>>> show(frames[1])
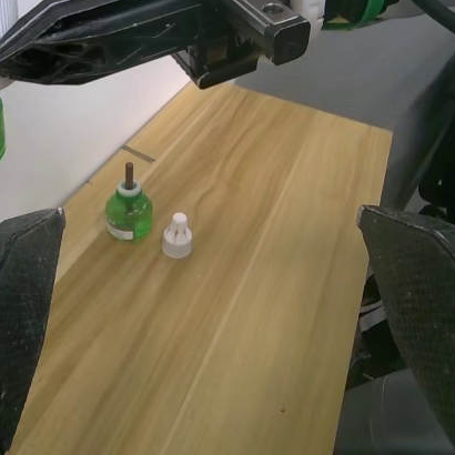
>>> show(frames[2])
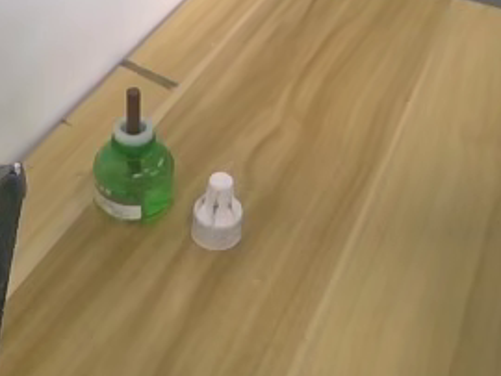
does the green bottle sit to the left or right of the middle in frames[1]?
left
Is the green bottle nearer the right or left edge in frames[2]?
left
